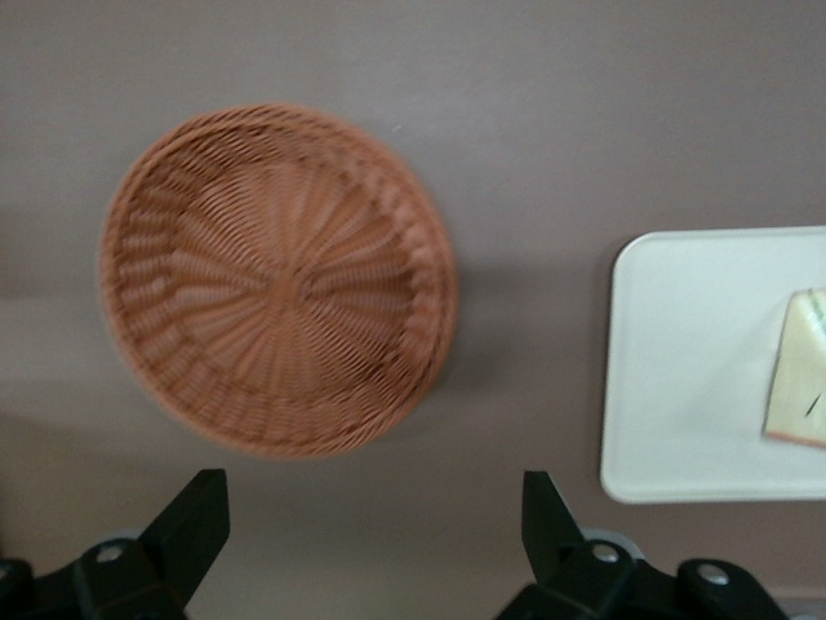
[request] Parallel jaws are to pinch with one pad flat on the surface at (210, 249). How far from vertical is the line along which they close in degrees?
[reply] 1°
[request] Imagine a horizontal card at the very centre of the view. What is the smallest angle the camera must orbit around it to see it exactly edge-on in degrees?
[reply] 75°
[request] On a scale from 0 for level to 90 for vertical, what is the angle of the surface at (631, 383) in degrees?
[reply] 1°
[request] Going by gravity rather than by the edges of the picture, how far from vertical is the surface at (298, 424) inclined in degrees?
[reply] 42°
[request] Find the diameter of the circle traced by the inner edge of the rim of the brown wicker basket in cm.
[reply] 27.7 cm
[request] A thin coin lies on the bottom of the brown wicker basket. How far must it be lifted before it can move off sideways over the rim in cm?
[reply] 4.2 cm
